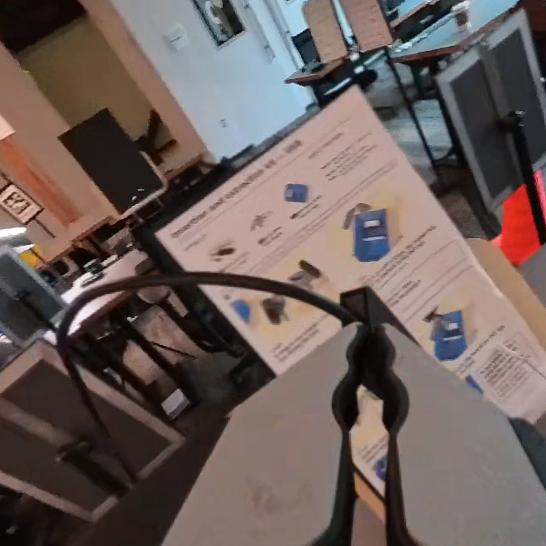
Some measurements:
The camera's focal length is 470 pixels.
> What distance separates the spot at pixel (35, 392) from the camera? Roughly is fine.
About 80 cm.
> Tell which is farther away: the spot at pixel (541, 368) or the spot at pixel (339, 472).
The spot at pixel (541, 368).
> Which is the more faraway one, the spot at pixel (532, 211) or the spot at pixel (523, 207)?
The spot at pixel (523, 207).
